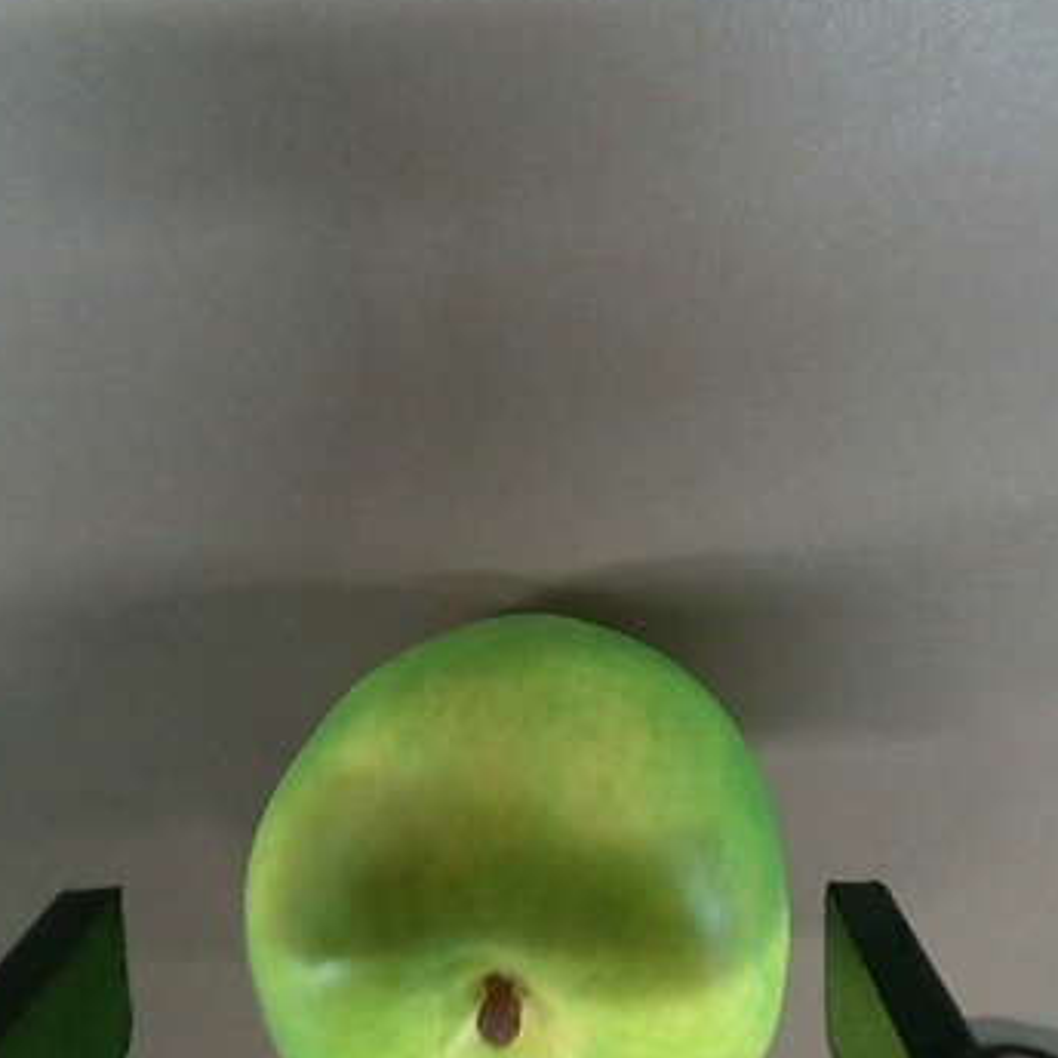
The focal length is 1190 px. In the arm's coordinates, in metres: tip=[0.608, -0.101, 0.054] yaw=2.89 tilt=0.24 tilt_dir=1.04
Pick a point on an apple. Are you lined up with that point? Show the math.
Apple: pixel (518, 868)
Spot straight below the gripper: (476, 908)
Offset right in the image ≈ 0.006 m
Offset up in the image ≈ 0.011 m
Image right, in the arm's axes = (cos(yaw), sin(yaw)) = (cos(2.89), sin(2.89)) = (-0.969, 0.249)
Image up, in the arm's axes = (-sin(yaw), cos(yaw)) = (-0.249, -0.969)
Move = offset right × image right + offset up × image up = 0.006 × (-0.969, 0.249) + 0.011 × (-0.249, -0.969) = (-0.009, -0.009) m
Target = tip + move = (0.608, -0.101) + (-0.009, -0.009) = (0.599, -0.110) m
Distance to move = √((-0.009)² + (-0.009)²) = 0.013 m
Lined up (within 0.02 m)? 0.013 < 0.02, so yes
